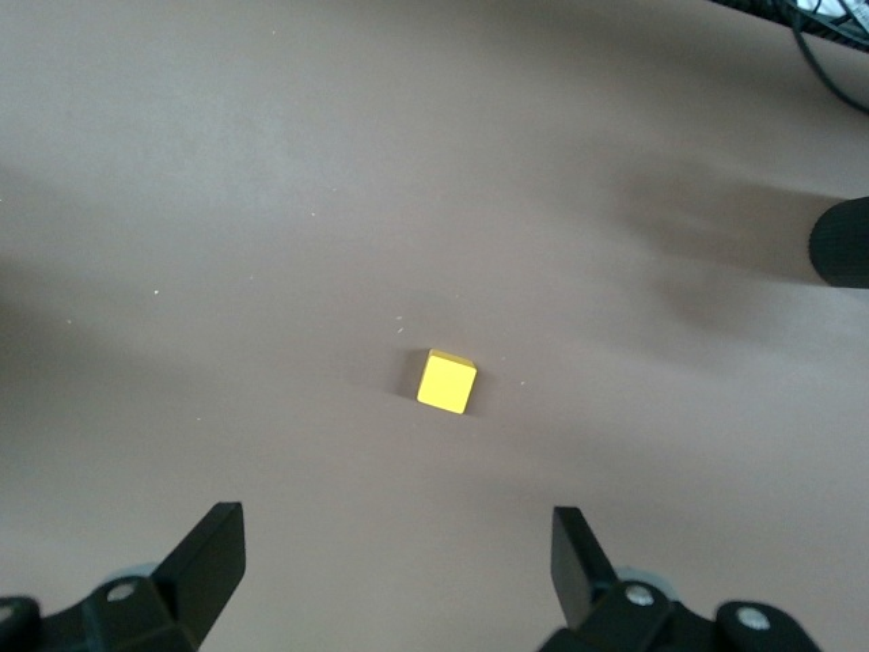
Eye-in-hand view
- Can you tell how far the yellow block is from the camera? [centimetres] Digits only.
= 53.3
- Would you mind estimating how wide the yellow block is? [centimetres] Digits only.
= 5.1
